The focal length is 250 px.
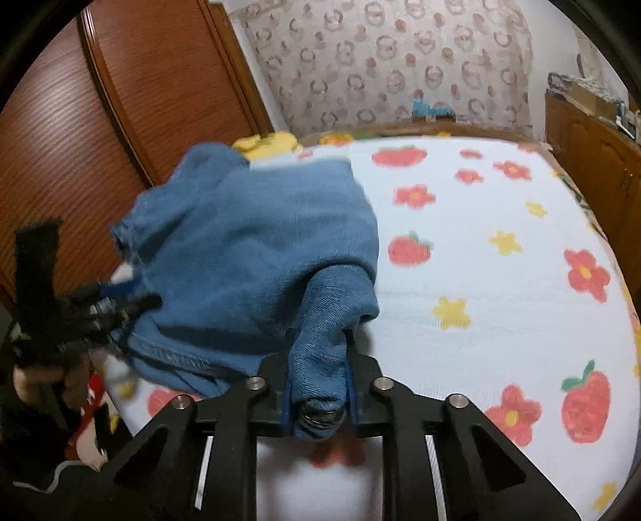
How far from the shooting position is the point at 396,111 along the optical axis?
5.496 feet

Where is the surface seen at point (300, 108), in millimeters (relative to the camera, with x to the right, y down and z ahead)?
(-156, -1540, 1946)

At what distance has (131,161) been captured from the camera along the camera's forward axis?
0.602 meters

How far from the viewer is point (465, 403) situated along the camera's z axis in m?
0.061

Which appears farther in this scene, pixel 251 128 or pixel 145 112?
pixel 251 128

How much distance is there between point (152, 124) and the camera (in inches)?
24.63

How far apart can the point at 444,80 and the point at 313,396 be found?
2185 millimetres

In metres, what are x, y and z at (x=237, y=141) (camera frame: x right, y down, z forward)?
(-0.378, -0.638, 1.031)

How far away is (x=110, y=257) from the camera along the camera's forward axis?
0.586 meters

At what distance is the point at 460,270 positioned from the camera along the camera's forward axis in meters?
0.160

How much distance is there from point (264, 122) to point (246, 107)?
6.15 inches

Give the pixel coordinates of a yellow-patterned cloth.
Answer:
[267,143]

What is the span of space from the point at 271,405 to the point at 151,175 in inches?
36.21

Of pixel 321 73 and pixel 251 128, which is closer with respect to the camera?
pixel 251 128

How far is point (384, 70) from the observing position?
1424 mm

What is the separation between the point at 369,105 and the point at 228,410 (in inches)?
88.87

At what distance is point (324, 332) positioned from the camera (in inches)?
3.87

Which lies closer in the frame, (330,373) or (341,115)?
(330,373)
